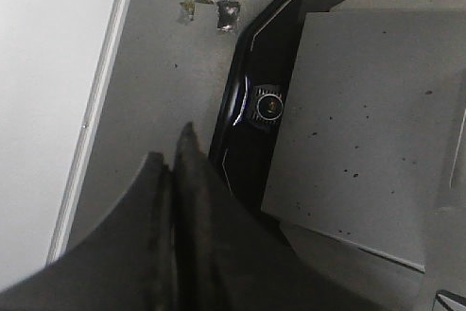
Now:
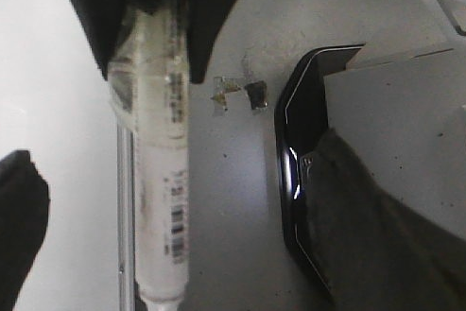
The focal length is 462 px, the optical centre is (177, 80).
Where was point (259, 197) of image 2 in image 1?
[197, 115]
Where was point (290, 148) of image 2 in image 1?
[245, 76]
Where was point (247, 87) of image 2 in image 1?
[220, 3]
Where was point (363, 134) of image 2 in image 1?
[334, 77]
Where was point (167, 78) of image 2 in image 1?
moved
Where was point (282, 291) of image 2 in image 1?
hidden
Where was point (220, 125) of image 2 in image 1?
[181, 33]
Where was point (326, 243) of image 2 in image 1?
on the gripper
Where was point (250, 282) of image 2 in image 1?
hidden
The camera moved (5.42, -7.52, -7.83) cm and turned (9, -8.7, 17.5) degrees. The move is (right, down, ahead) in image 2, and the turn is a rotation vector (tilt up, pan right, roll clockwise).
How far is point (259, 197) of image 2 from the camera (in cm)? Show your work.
In image 1: (197, 115)
Lens distortion: small
With the camera's turn undone = (197, 115) rotated by (-9, 8.7, -17.5) degrees = (290, 171)
Shift in x = 290 - 259 = 31 px
Pixels from centre = 290 - 177 = 113 px
Depth = (focal length * move right - pixels from centre * move ahead) / shift = (462 * 5.42 - 113 * (-7.83)) / 31 = (2504.04 - (-884.79)) / 31 = 3388.83 / 31 = 109.3 cm
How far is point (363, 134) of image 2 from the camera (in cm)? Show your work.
In image 1: (334, 77)
Lens distortion: small
With the camera's turn undone = (334, 77) rotated by (-9, 8.7, -17.5) degrees = (419, 89)
Shift in x = 419 - 363 = 56 px
Pixels from centre = 419 - 177 = 242 px
Depth = (focal length * move right - pixels from centre * move ahead) / shift = (462 * 5.42 - 242 * (-7.83)) / 56 = (2504.04 - (-1894.86)) / 56 = 4398.9 / 56 = 78.6 cm
